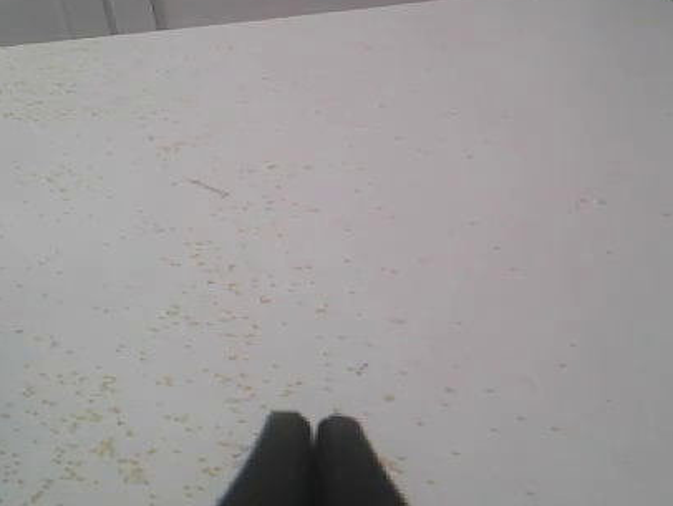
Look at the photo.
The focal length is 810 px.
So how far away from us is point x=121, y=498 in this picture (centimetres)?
approx. 30.8 centimetres
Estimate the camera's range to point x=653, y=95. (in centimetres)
approx. 53.5 centimetres
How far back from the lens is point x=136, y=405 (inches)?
approx. 13.6 inches
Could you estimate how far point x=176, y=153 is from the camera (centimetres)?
approx. 52.9 centimetres
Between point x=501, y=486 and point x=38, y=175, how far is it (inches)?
approx. 14.2 inches
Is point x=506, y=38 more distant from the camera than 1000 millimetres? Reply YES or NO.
NO
